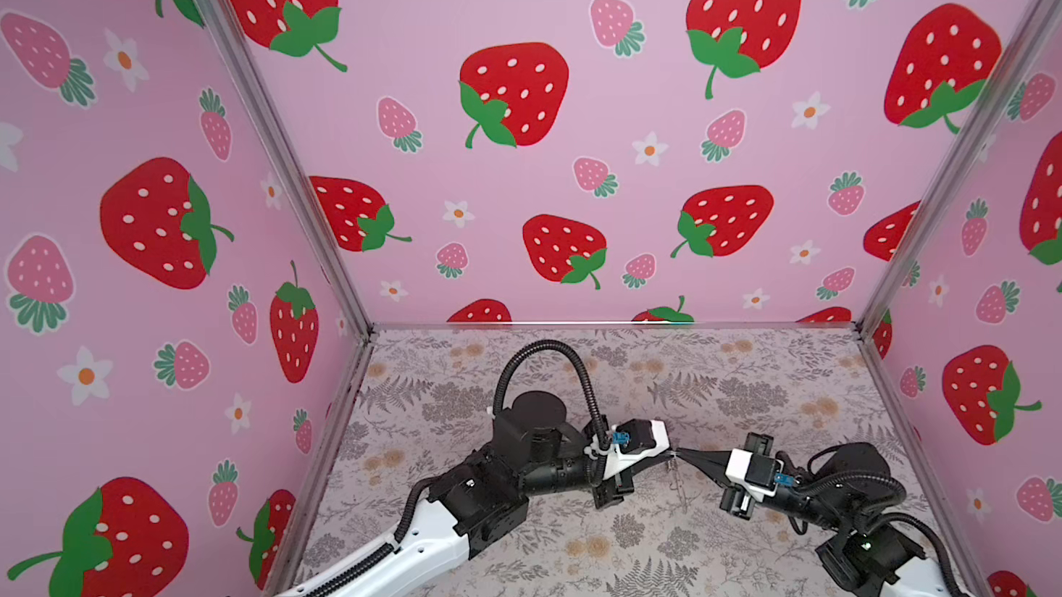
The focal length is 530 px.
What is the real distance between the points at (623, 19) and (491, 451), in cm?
68.6
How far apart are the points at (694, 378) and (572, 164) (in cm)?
50.1
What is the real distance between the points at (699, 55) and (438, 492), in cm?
76.6
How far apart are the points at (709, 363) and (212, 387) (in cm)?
91.2
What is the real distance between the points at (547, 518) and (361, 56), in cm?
81.6
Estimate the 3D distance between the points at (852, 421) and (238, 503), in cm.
112.0
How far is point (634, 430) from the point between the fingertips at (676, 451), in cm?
13.6
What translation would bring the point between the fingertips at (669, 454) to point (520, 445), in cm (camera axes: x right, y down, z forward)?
-16.8, -3.0, -14.3
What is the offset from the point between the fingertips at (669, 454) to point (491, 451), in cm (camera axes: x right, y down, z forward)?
-20.4, -1.8, -10.2
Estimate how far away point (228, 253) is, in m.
0.807
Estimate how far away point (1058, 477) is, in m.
0.772
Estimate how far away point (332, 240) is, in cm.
108.5
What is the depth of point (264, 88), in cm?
85.1
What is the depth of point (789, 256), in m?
1.138
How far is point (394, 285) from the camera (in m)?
1.193
